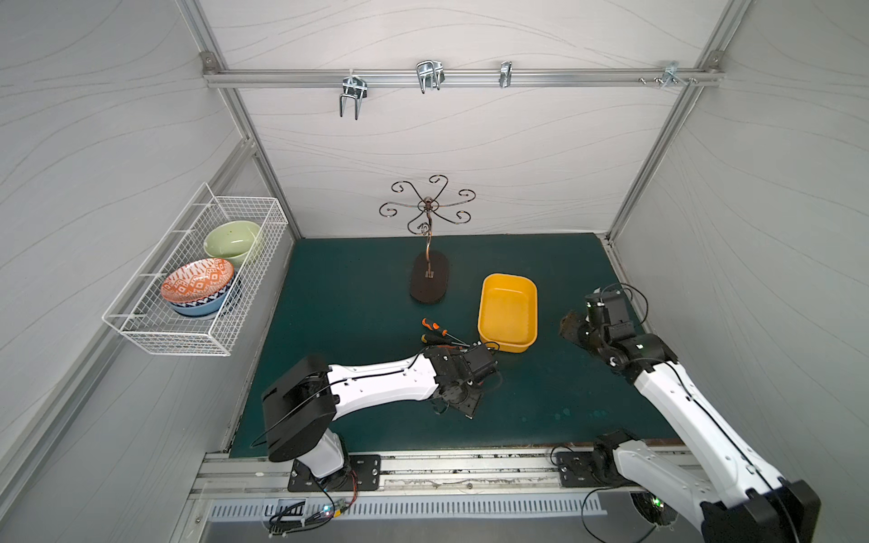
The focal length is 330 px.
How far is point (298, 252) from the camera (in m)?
1.215
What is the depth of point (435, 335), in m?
0.965
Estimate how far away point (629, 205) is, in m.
1.133
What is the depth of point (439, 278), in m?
1.093
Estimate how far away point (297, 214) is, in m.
1.174
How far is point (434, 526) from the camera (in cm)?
69.3
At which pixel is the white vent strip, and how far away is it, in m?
(515, 505), 0.716 m
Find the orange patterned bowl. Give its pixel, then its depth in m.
(207, 276), 0.657 m
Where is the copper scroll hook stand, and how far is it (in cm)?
(421, 224), 79.6 cm
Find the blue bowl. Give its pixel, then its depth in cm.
(210, 305), 58.3 cm
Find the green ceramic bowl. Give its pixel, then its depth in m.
(233, 240), 0.750 m
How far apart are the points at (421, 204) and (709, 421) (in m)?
0.703
